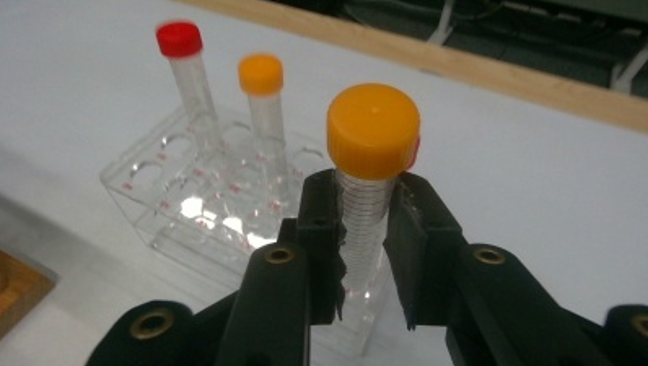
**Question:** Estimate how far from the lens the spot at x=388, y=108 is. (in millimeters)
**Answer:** 69

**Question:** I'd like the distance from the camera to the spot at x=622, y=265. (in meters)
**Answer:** 0.231

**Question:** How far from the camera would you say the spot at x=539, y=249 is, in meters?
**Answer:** 0.239

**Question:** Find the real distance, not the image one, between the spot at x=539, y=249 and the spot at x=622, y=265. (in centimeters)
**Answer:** 5.2

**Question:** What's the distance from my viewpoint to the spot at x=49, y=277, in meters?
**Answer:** 0.225

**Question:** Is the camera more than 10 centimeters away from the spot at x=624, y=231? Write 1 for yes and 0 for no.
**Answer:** 1

